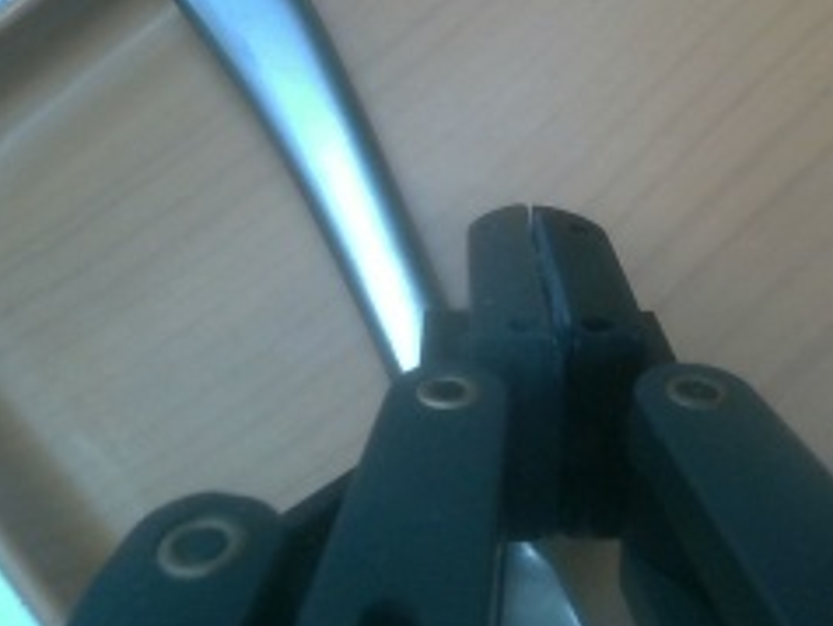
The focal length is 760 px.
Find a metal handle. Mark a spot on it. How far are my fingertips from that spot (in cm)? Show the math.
Where the fingertips would meet: pixel (520, 274), depth: about 11.4 cm
Metal handle: pixel (292, 103), depth: about 11.8 cm
Forward = object depth - fingertip depth = 11.8 - 11.4 = 0.4 cm
Right of the fingertips: about -3.5 cm
Down from the fingertips: about -2.6 cm
Straight-line distance = sqrt(forward^2 + right^2 + down^2) = sqrt(0.4^2 + (-3.5)^2 + (-2.6)^2) = 4.4 cm
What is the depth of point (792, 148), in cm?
12.1
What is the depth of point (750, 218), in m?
0.118
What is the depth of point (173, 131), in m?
0.120
